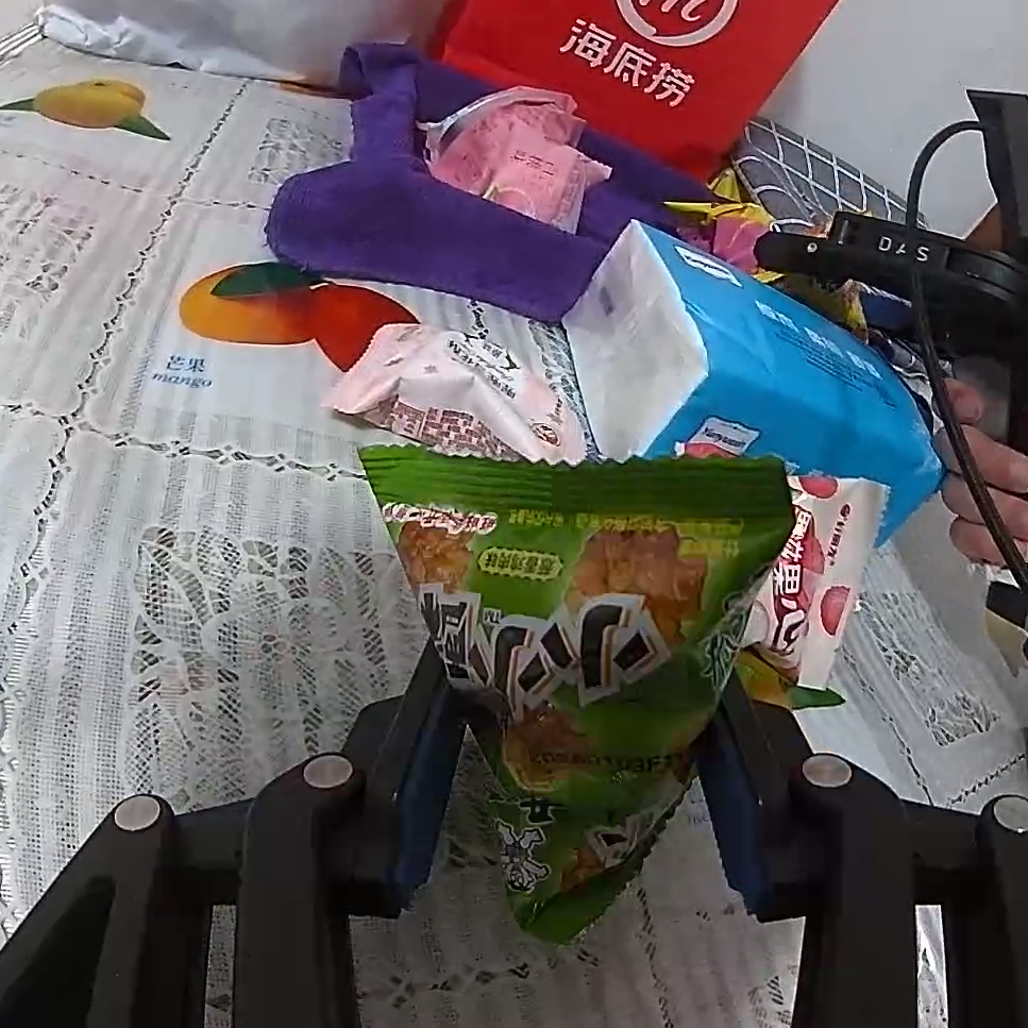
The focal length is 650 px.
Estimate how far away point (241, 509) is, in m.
0.134
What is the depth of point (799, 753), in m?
0.083
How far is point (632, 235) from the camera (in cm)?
22.3
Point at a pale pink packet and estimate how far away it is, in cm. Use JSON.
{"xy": [453, 392], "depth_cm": 16.6}
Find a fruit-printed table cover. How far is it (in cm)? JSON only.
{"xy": [45, 469], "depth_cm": 10.9}
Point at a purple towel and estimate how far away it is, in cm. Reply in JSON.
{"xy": [375, 215], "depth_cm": 20.2}
